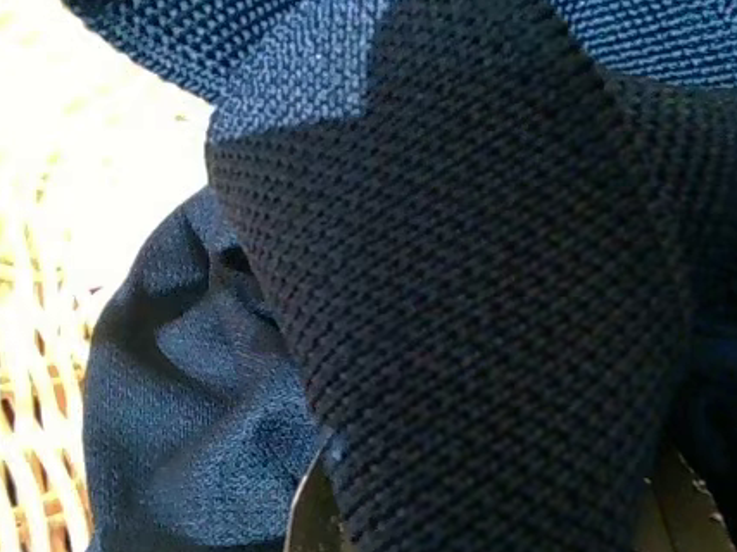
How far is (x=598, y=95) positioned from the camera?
0.224 ft

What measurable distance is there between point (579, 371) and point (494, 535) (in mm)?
18

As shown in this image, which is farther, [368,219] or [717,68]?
[717,68]

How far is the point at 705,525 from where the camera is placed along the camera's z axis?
0.077 m

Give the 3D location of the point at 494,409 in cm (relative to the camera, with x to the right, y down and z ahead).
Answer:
(1.2, 1.3, 6.4)

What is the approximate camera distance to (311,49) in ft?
0.247

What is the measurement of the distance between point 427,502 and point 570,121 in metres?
0.040

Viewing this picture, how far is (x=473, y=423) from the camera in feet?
0.210

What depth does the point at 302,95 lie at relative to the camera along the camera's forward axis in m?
0.074

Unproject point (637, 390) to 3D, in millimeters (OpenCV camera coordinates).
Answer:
(27, 12, 67)

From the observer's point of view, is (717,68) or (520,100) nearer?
(520,100)

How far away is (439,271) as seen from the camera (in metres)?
0.067

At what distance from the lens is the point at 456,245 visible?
2.63 inches

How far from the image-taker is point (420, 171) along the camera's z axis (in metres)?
0.068

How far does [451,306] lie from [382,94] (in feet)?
0.077

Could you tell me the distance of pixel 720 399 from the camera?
98 mm

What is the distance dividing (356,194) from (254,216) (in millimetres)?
13

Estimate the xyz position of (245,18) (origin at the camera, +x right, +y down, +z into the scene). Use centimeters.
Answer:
(-1.6, -3.4, 8.9)
